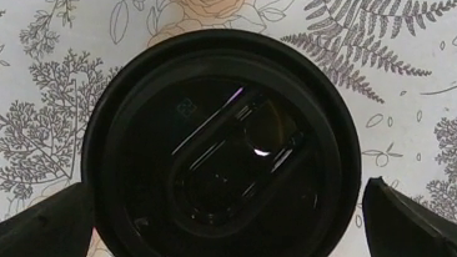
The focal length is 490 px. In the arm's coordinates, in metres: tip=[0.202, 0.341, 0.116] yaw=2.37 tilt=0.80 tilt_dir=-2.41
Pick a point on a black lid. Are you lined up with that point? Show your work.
Black lid: at (222, 150)
Going straight down, the gripper lands at: (228, 194)
Offset right in the picture ≈ -0.002 m
Offset up in the picture ≈ 0.013 m
Picture right, in the arm's axes = (cos(yaw), sin(yaw)) = (cos(2.37), sin(2.37)) = (-0.717, 0.697)
Picture up, in the arm's axes = (-sin(yaw), cos(yaw)) = (-0.697, -0.717)
Move = offset right × picture right + offset up × picture up = -0.002 × (-0.717, 0.697) + 0.013 × (-0.697, -0.717) = (-0.008, -0.011) m
Goal = tip + move = (0.202, 0.341) + (-0.008, -0.011) = (0.194, 0.330) m
Length of the move = √((-0.008)² + (-0.011)²) = 0.014 m
Lined up (within 0.02 m)? 0.014 < 0.02, so yes
